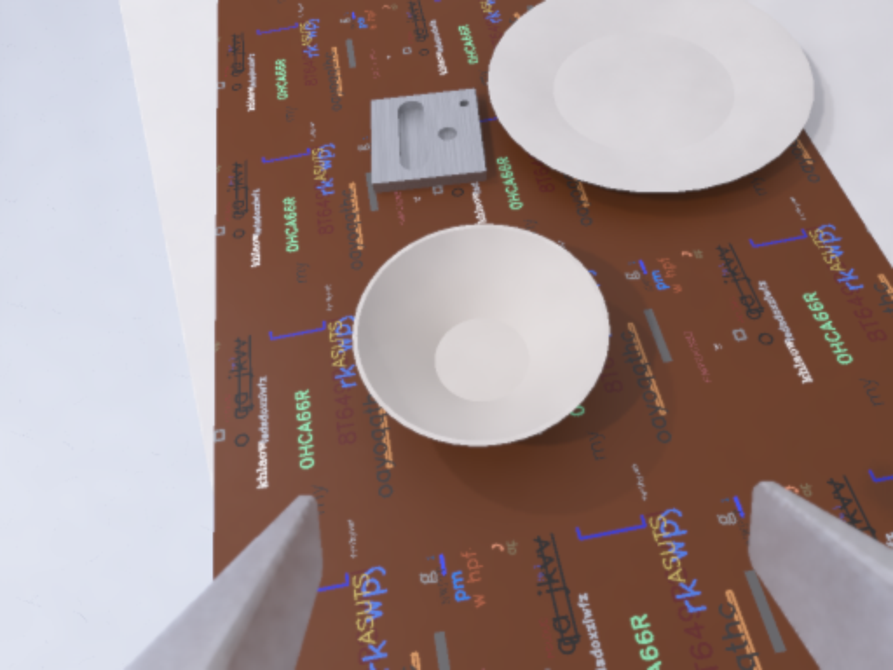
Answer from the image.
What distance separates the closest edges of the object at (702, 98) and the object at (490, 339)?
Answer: 0.07 m
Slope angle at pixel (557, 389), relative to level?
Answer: 45 deg
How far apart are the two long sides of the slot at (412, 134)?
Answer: 0.02 m
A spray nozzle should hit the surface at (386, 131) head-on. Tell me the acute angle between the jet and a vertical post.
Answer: 0 deg
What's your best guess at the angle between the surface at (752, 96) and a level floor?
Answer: 19 deg
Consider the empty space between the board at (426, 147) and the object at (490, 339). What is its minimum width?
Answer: 0.08 m
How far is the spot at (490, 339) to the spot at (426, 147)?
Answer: 0.17 m
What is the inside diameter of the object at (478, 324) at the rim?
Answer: 0.13 m
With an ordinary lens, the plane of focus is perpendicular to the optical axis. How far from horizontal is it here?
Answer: 30 deg
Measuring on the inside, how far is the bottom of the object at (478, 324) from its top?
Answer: 0.04 m
